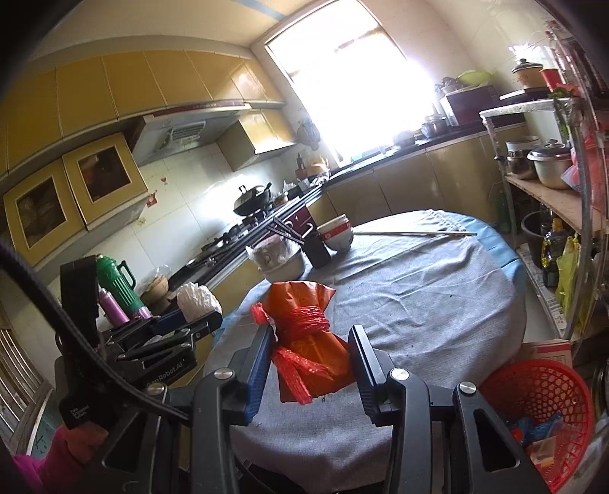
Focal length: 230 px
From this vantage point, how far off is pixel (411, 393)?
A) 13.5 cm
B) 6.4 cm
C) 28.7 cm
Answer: B
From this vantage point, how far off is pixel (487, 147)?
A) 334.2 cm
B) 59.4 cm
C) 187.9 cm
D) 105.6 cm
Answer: D
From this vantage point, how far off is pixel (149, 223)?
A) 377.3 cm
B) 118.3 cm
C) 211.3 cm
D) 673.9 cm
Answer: B
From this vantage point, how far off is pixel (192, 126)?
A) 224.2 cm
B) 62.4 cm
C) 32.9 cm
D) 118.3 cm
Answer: D
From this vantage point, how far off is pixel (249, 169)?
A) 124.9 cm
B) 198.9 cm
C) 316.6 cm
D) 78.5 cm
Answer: B
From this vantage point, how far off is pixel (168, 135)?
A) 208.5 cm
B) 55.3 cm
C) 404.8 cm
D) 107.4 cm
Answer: D
